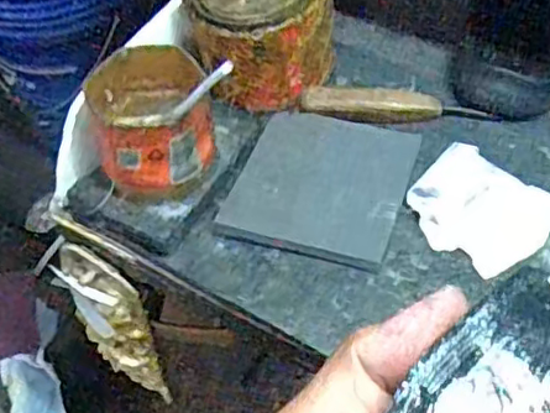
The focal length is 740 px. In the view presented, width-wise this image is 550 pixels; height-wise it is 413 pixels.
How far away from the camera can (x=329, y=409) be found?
0.609ft

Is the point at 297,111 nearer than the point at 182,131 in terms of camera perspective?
No

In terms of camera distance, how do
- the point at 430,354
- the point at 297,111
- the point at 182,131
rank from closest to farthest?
1. the point at 430,354
2. the point at 182,131
3. the point at 297,111

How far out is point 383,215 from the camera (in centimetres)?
50.3

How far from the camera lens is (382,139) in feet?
1.793

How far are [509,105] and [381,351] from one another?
0.417 metres

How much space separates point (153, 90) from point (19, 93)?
733 millimetres

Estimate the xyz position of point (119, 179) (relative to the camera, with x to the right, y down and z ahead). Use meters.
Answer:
(-0.106, -0.018, 0.505)

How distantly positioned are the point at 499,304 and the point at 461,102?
389 millimetres

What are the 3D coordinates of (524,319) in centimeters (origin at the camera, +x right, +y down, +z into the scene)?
(6.8, 3.1, 19.8)

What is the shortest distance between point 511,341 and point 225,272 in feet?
1.059

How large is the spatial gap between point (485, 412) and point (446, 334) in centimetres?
2.1

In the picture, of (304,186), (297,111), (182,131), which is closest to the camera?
(182,131)

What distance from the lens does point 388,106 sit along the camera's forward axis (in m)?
0.558

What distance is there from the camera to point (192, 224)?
0.511 metres

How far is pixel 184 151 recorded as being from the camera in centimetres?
48.2

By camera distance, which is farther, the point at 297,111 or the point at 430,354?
the point at 297,111

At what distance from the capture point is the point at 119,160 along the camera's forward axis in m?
0.483

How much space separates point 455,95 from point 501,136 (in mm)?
49

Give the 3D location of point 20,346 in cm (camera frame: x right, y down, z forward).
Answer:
(-31.2, 17.2, 90.9)

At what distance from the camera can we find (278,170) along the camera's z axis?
1.721 feet

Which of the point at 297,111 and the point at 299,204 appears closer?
the point at 299,204

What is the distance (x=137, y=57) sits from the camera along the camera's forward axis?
0.509 metres
